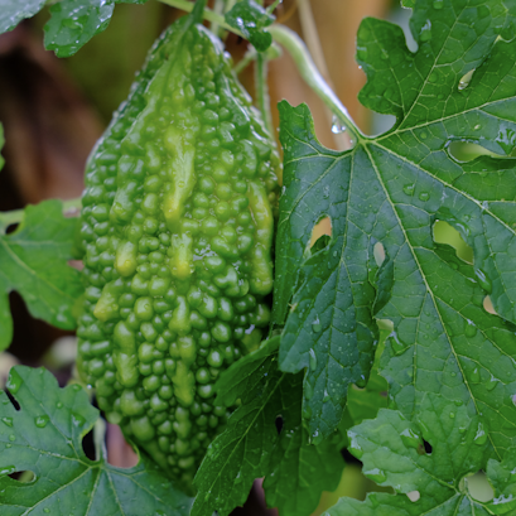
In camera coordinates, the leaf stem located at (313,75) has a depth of 22.1 centimeters.
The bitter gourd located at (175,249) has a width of 4.8 centimeters.
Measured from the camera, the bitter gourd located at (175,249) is 19.5 centimeters away.
